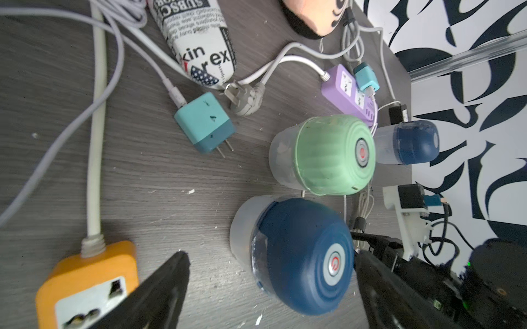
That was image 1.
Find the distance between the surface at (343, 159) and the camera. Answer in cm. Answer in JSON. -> {"value_cm": 16.9}
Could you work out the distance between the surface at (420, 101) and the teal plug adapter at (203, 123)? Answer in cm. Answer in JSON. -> {"value_cm": 83.7}
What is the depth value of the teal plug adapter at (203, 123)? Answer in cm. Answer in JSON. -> {"value_cm": 17.6}
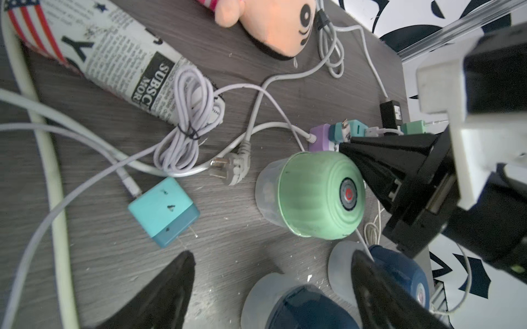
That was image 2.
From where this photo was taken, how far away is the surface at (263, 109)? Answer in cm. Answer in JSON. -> {"value_cm": 26.9}
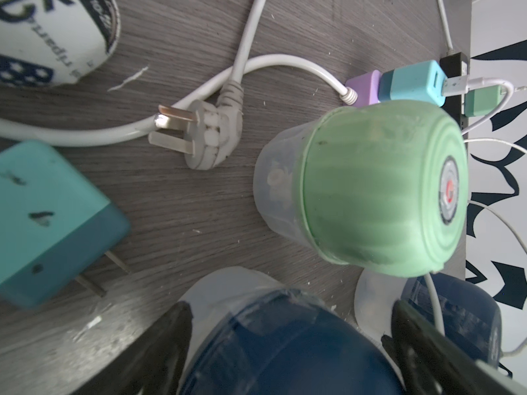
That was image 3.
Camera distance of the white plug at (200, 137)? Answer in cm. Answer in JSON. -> {"value_cm": 11.1}
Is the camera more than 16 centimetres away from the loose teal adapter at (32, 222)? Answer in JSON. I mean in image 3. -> {"value": false}
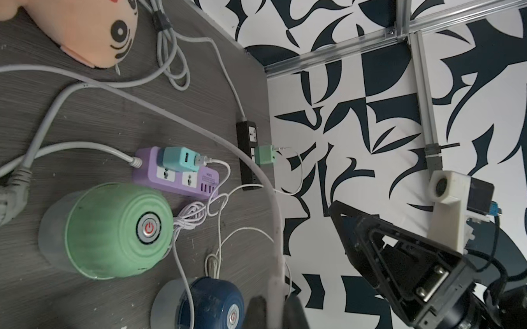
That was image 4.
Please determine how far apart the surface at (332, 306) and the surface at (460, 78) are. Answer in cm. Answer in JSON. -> {"value_cm": 69.6}
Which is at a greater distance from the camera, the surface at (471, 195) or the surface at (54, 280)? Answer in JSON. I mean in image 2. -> {"value": "surface at (54, 280)"}
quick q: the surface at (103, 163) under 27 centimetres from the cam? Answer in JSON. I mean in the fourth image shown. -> {"value": false}
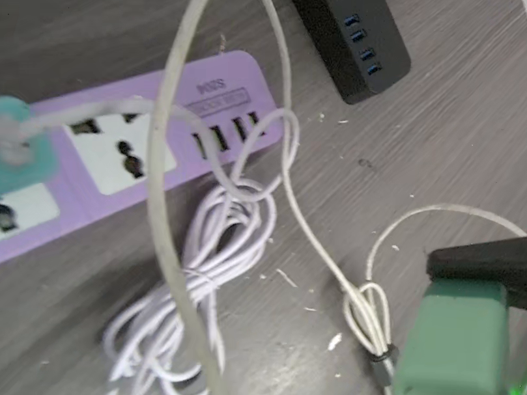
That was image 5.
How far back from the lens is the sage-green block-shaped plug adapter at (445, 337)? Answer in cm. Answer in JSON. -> {"value_cm": 9.0}
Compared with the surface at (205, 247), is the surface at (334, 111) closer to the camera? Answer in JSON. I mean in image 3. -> {"value": true}
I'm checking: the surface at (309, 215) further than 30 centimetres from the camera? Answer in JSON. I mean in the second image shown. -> {"value": false}
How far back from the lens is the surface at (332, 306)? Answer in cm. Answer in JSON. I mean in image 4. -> {"value_cm": 77.8}
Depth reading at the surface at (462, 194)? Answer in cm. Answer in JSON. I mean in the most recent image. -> {"value_cm": 36.1}
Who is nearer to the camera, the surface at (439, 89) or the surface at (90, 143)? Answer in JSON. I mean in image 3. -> {"value": "surface at (90, 143)"}
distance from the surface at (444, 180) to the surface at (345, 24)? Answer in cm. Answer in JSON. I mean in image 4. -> {"value_cm": 60.1}
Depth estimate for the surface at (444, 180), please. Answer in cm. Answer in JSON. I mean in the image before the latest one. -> {"value_cm": 25.5}
